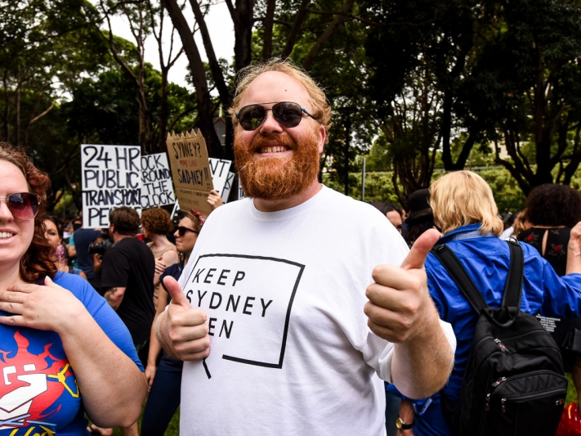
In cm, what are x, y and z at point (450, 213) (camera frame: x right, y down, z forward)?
(79, -2, 254)

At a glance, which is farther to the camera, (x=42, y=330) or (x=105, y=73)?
(x=105, y=73)

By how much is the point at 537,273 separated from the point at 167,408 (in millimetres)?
2239

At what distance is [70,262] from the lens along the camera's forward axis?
8188mm

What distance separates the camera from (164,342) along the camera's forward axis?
1855mm

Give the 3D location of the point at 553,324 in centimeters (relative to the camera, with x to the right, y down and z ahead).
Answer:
(140, 56, 272)

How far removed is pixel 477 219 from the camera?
8.21 feet

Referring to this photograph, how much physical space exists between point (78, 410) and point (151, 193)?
5.51 meters

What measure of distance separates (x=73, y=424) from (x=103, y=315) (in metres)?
0.36

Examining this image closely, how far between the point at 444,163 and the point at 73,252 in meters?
10.4

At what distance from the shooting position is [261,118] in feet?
6.16

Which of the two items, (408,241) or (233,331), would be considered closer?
(233,331)

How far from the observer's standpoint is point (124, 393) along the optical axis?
5.79 feet

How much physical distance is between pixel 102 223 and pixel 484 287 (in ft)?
16.7

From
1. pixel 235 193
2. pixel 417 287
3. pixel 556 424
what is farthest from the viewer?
pixel 235 193

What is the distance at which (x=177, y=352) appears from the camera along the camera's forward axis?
1714 mm

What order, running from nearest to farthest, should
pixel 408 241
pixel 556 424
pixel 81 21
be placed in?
pixel 556 424
pixel 408 241
pixel 81 21

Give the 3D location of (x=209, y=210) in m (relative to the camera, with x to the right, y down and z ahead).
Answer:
(-0.67, -0.06, 4.30)

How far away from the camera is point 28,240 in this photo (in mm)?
1777

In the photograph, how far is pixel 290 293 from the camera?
1.62 metres

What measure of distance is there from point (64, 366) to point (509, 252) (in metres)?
1.94

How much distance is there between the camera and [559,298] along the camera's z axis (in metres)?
2.55
